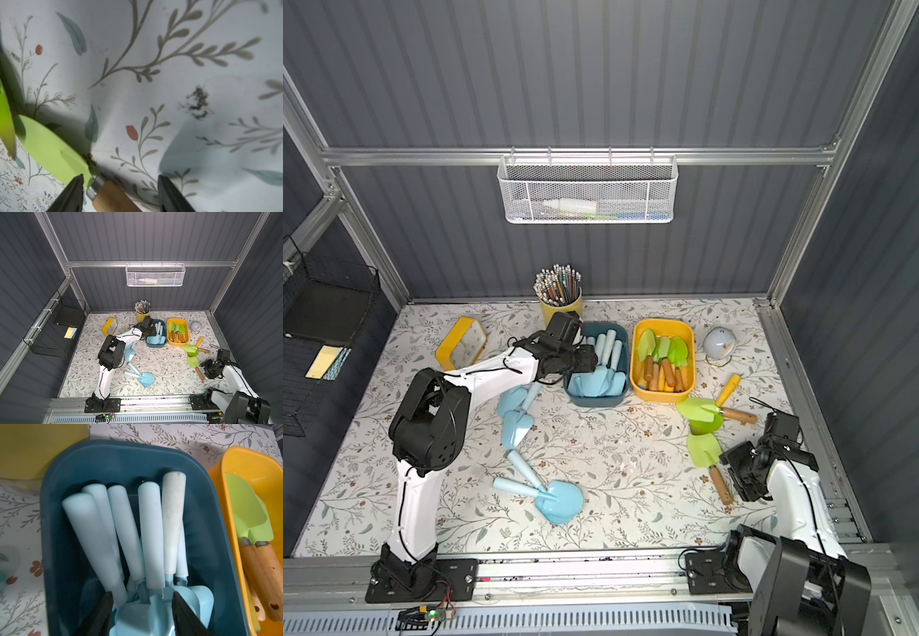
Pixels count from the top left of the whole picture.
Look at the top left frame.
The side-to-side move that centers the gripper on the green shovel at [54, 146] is 6.0 centimeters to the left.
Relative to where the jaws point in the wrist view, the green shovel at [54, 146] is 0.4 centimeters up.
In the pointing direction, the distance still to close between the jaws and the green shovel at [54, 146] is 3.0 centimeters.
